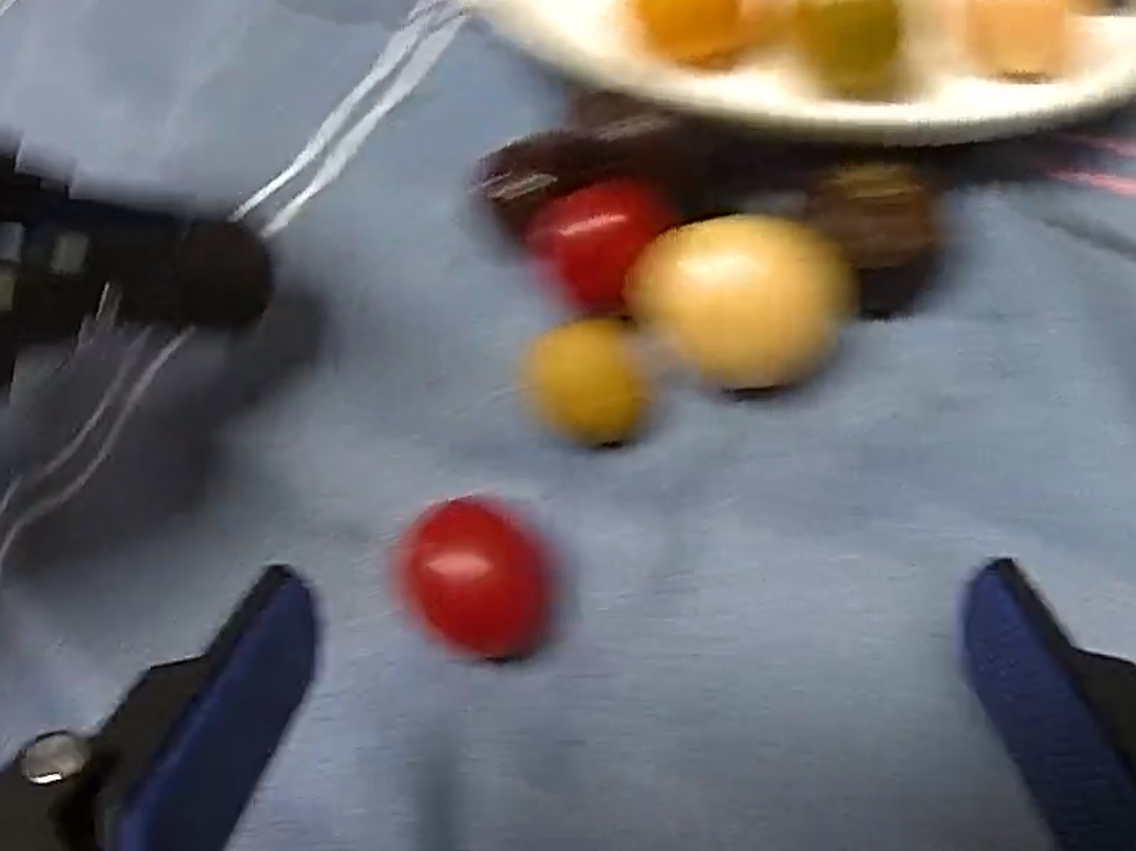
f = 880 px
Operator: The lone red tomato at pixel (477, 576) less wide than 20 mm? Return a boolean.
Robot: false
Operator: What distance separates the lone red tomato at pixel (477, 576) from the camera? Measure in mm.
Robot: 158 mm
